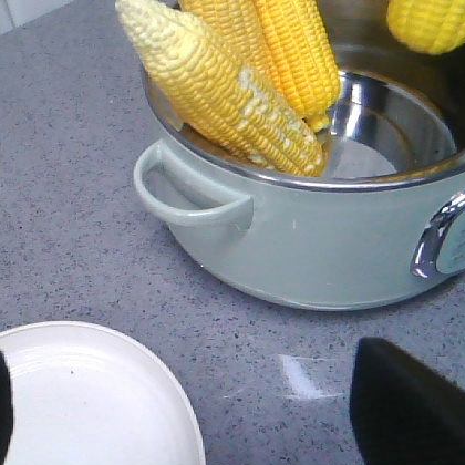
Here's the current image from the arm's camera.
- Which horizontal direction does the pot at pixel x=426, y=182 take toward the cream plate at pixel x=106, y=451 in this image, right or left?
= left
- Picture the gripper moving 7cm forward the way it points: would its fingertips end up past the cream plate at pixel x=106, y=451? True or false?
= False
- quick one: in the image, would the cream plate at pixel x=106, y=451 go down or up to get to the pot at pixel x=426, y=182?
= up
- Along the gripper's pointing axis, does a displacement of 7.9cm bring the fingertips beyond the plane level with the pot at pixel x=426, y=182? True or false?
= False
